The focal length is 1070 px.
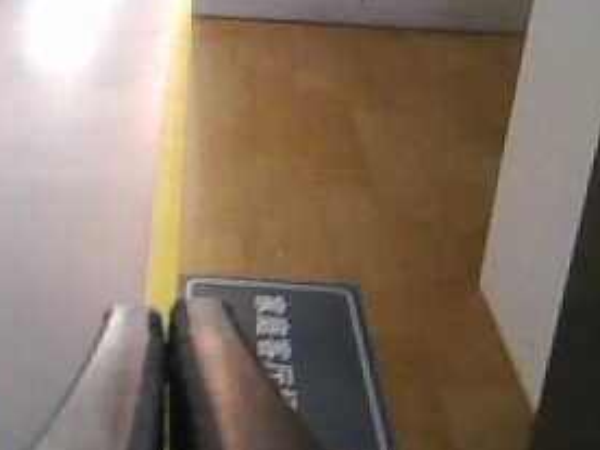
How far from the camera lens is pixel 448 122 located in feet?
8.028

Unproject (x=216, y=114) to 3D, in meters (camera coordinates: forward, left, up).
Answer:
(2.402, 0.186, 0.249)

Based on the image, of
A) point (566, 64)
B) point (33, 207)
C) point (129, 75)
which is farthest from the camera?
point (129, 75)

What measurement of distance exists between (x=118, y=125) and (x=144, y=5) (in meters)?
0.785

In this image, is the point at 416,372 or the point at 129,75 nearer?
the point at 416,372

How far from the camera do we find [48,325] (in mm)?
1680

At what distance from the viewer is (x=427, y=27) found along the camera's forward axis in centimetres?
299.8

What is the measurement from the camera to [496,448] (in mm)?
1550

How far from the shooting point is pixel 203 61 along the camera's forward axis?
8.689 feet

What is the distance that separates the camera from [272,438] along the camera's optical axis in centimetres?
8.9

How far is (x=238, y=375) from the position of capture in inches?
3.91

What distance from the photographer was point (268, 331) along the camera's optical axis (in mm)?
1724

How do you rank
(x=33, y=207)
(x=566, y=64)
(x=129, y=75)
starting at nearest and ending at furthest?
1. (x=566, y=64)
2. (x=33, y=207)
3. (x=129, y=75)

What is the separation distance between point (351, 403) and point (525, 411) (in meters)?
0.244

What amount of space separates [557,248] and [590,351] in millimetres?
266

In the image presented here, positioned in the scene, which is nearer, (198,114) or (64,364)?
(64,364)

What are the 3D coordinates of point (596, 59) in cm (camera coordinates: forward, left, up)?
(140.8, -37.5, 21.3)

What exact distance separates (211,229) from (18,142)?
517mm

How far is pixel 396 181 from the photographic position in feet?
7.185

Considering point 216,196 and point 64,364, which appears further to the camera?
point 216,196

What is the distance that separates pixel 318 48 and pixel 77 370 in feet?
4.675

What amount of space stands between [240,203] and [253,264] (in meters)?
0.211

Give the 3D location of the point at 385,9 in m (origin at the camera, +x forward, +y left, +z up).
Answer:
(2.969, -0.240, 0.596)
